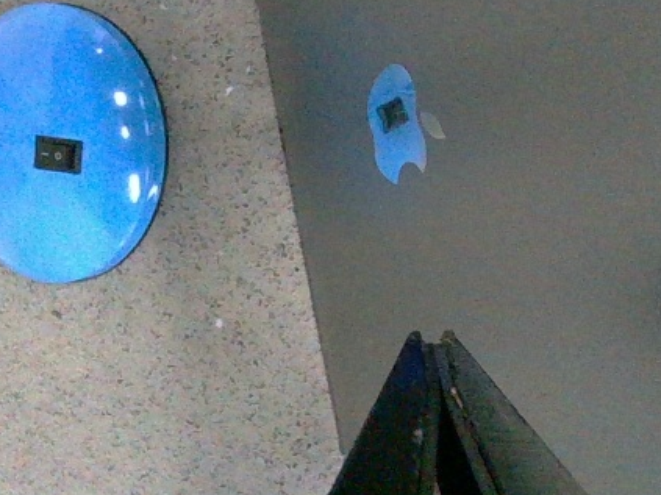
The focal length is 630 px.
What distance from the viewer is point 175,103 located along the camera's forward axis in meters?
0.295

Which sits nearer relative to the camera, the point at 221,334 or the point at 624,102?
the point at 624,102

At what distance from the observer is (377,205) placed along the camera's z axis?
25.4 centimetres

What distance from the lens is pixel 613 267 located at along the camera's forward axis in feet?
0.711

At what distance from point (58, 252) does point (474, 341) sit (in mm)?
207

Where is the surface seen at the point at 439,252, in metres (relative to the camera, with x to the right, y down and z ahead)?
(0.043, 0.002, 0.244)

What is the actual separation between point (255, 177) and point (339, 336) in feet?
0.263

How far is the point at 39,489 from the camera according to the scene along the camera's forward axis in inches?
14.39

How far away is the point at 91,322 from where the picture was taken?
1.094ft

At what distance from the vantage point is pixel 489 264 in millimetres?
236

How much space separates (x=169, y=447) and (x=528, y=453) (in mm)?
280

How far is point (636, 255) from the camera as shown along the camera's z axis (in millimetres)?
213

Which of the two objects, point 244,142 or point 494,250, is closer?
point 494,250

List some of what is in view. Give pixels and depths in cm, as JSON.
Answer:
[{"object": "grey lid", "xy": [618, 74], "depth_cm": 20.8}, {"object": "apple logo", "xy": [399, 124], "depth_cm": 24.6}]

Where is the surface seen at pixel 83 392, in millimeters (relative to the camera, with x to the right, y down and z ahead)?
(-131, 77, 342)

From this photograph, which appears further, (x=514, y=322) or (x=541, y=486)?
(x=514, y=322)

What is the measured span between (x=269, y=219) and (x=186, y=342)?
77 millimetres

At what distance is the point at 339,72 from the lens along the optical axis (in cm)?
25.4
